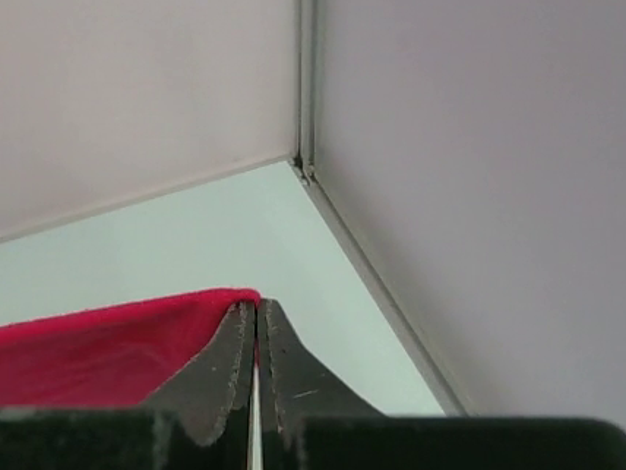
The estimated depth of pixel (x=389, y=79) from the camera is 24.5 in.
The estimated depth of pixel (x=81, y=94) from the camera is 26.5 in.
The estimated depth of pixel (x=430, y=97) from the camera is 22.3 in.
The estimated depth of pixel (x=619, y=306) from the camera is 16.9 in.
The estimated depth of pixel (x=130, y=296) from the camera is 27.3 in.
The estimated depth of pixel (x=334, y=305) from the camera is 27.3 in.
